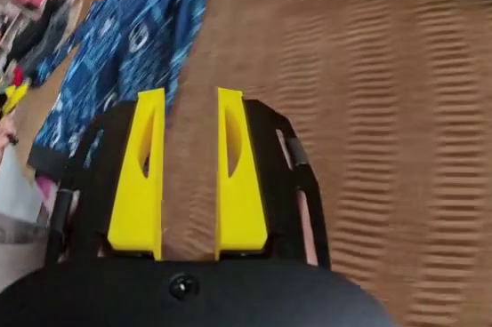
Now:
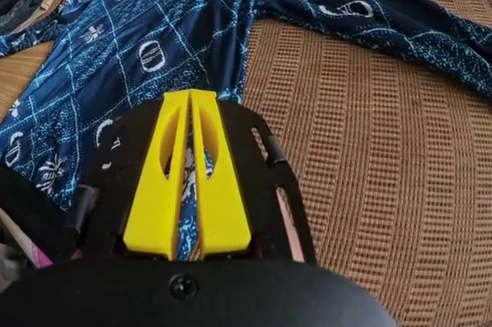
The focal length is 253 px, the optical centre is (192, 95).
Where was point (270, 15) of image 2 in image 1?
out of view
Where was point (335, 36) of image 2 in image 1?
out of view
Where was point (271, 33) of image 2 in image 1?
out of view
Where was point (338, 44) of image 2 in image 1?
out of view
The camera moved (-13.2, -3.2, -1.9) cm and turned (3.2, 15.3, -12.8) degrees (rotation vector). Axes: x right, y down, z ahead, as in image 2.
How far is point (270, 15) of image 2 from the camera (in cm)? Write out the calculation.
Same point in image 1: out of view, so can't triangulate
Depth ≈ 45.0 cm
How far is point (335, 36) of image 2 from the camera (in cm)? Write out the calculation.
Same point in image 1: out of view, so can't triangulate
Depth ≈ 37.6 cm
